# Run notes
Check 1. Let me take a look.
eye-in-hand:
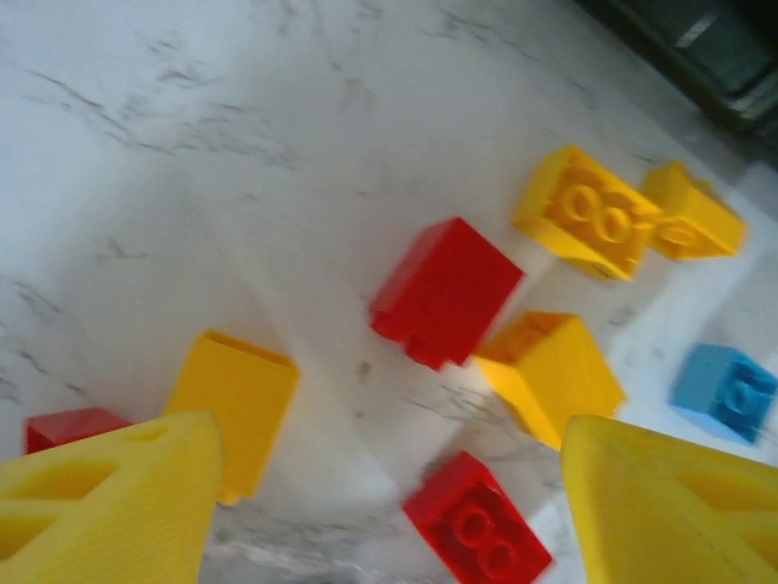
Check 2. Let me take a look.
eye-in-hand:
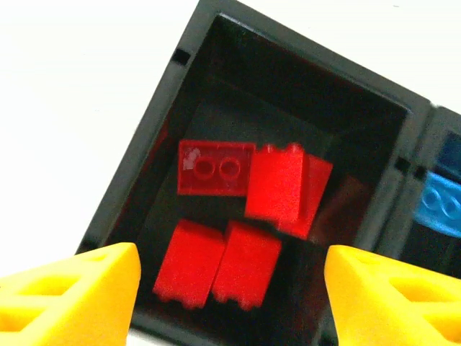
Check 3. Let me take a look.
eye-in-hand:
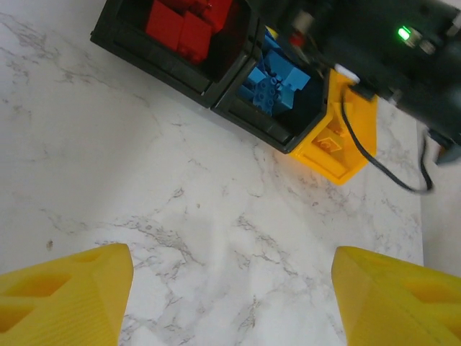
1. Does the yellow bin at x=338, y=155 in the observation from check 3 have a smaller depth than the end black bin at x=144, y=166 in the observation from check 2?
No
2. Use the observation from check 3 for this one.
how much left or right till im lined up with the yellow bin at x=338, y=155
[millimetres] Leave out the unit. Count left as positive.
-154
